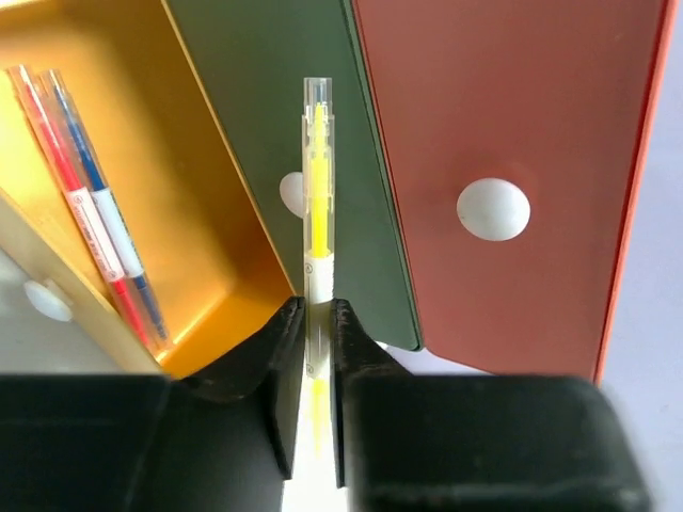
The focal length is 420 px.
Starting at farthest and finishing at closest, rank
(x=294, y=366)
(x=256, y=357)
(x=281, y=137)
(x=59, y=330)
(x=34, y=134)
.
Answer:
(x=59, y=330) → (x=34, y=134) → (x=281, y=137) → (x=294, y=366) → (x=256, y=357)

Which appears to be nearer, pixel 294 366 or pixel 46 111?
pixel 294 366

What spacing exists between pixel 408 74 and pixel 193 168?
0.164 meters

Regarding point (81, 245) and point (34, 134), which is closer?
point (34, 134)

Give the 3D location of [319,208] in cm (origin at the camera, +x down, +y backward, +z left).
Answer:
(-1.6, -12.9, 0.4)

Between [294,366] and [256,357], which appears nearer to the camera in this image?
[256,357]

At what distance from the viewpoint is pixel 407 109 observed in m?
0.127

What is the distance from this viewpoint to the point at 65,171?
0.629ft

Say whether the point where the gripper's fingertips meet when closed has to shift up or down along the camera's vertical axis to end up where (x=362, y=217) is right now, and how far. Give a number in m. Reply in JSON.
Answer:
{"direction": "up", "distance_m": 0.034}

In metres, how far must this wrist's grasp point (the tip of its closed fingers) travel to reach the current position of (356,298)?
0.059

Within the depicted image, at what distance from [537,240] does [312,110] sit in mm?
82

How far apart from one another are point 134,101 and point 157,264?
3.46 inches

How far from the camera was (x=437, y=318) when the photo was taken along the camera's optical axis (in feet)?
0.605

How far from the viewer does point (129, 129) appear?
214 mm

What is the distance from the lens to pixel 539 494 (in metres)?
0.029

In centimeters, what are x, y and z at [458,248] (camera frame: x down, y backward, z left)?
(-0.4, -15.2, -4.5)

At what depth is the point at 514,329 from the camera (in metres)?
0.164

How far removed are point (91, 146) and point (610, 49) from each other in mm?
208

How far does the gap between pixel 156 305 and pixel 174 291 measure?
0.049 feet

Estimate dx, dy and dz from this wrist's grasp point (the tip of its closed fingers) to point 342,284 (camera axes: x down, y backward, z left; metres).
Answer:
(-0.005, -0.056, -0.010)

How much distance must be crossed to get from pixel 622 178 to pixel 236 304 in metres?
0.223

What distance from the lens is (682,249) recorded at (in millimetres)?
392

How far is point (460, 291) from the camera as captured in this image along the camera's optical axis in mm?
167

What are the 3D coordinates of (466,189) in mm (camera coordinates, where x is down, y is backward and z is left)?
(-22, -130, -42)

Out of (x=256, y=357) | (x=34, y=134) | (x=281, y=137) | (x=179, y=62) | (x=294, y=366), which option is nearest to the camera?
(x=256, y=357)

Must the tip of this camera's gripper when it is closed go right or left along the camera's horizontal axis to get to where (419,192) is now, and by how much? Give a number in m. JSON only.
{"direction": "right", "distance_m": 0.035}

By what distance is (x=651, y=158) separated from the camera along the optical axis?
1.302 feet
